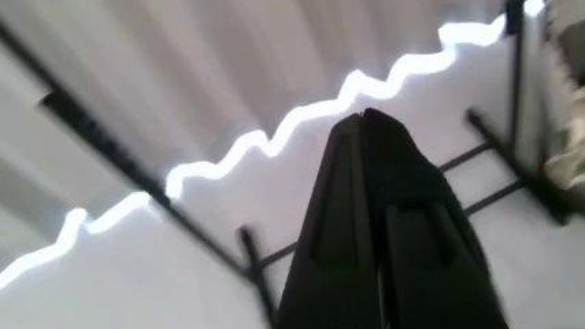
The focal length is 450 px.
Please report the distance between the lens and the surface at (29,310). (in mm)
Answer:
1349 millimeters
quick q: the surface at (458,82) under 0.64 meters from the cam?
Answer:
No
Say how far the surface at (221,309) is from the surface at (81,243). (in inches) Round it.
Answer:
22 inches
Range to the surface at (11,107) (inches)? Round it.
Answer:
45 inches
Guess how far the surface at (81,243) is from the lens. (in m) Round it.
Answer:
1.43 meters
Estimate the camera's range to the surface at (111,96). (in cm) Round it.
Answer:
122 centimeters
